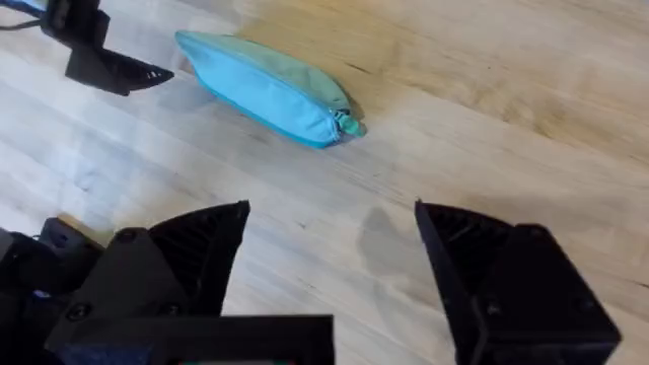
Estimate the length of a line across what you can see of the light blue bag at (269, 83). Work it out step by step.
Actual span ~ 8.9 cm
Endpoints: (253, 118), (284, 55)
Span in pixels = sqrt((284 - 253)**2 + (118 - 55)**2) = 70 px
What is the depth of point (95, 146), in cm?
57.0
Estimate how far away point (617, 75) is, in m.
0.393
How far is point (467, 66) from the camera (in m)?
0.434
